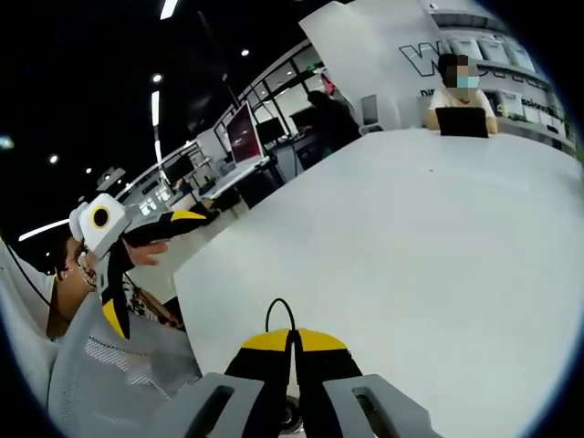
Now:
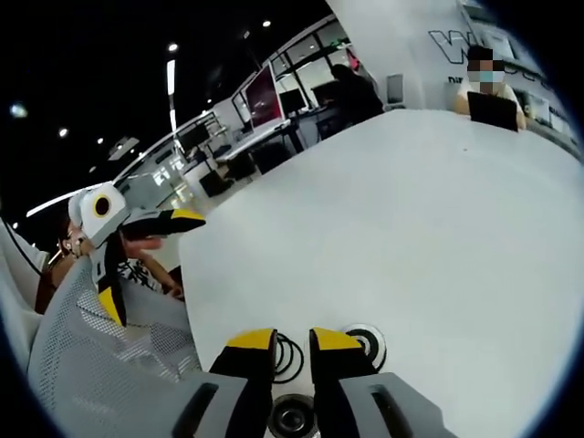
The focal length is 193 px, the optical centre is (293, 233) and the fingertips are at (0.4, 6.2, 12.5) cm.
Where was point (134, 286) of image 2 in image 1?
[132, 315]
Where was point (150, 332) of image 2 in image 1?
[150, 361]
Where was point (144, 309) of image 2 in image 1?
[144, 336]
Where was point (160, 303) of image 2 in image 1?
[159, 331]
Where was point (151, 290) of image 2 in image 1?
[149, 321]
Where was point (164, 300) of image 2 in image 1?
[163, 329]
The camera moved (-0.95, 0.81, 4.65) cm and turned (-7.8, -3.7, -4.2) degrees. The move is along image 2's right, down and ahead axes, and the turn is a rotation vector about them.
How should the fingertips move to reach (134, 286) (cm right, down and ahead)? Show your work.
Match in image 1: (132, 315)
Lens distortion: too large to triangulate
Depth by eye: about 20.5 cm
Right of the camera: about -23.5 cm
Down from the camera: about 7.8 cm
Offset = (right, down, depth) - fingertips = (-23.5, 7.8, 20.5) - (0.4, 6.2, 12.5) = (-23.9, 1.6, 8.0) cm
Would closing now pinch that exact spot? no
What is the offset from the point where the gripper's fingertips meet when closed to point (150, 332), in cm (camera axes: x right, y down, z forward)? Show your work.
Match in image 1: (150, 361)
Lens distortion: too large to triangulate
Depth by eye: about 17.0 cm
Right of the camera: about -18.2 cm
Down from the camera: about 12.6 cm
Offset = (right, down, depth) - fingertips = (-18.2, 12.6, 17.0) - (0.4, 6.2, 12.5) = (-18.6, 6.4, 4.5) cm
Would closing now pinch that exact spot? no
